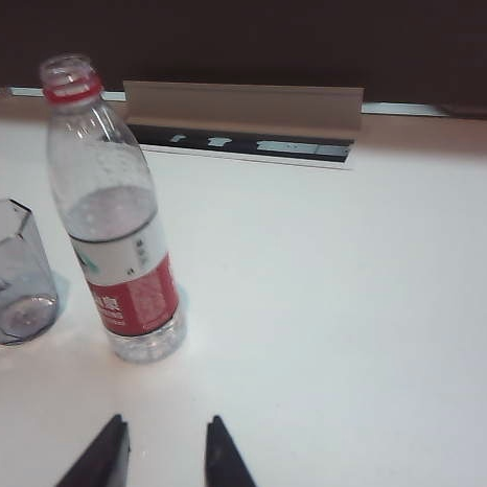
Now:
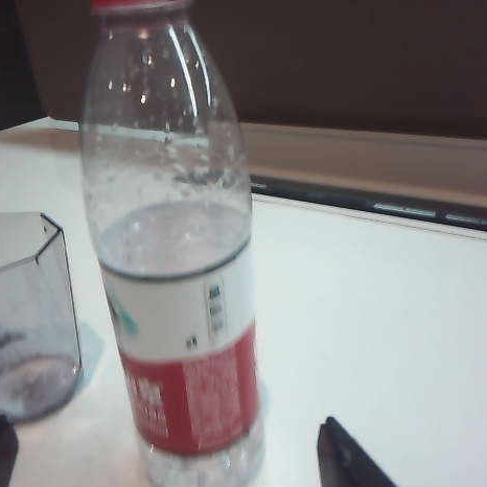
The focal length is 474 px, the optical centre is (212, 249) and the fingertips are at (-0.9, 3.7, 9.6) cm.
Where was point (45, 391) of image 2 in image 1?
[36, 318]
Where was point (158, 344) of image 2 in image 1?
[111, 276]
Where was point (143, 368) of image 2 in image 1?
[104, 290]
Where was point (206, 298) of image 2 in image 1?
[135, 247]
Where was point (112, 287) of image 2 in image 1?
[79, 248]
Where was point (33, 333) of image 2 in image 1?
[21, 283]
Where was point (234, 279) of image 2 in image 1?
[151, 233]
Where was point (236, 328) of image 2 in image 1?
[156, 260]
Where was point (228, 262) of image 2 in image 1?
[145, 225]
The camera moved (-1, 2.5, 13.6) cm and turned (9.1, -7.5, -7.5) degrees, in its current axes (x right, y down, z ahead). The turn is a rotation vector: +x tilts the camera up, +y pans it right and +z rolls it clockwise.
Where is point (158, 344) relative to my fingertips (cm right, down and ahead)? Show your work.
Same point in image 1: (111, 276)
Lens distortion: small
Corrected for the turn = (111, 276) rotated by (-9.1, 7.5, 7.5) degrees = (165, 342)
Shift in x = 165 − 158 = 7 px, too small to triangulate
Depth ≈ 17.5 cm
Right of the camera = (x − centre x) × depth / focal length = (158 − 212) × 17.5 / 474 = -2.0 cm
Down from the camera = (y − centre y) × depth / focal length = (344 − 249) × 17.5 / 474 = 3.5 cm
From the fingertips = (right, down, depth) − fingertips = (-2.0, 3.5, 17.5) − (-0.9, 3.7, 9.6) = (-1.1, -0.2, 7.9) cm
Between the fingers? no
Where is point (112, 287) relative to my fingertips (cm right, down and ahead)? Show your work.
Same point in image 1: (79, 248)
Lens distortion: small, but there's too little parallax to triangulate reliably
Depth ≈ 17.3 cm
Right of the camera = (x − centre x) × depth / focal length = (112 − 212) × 17.3 / 474 = -3.6 cm
Down from the camera = (y − centre y) × depth / focal length = (287 − 249) × 17.3 / 474 = 1.4 cm
From the fingertips = (right, down, depth) − fingertips = (-3.6, 1.4, 17.3) − (-0.9, 3.7, 9.6) = (-2.7, -2.3, 7.7) cm
Between the fingers? no
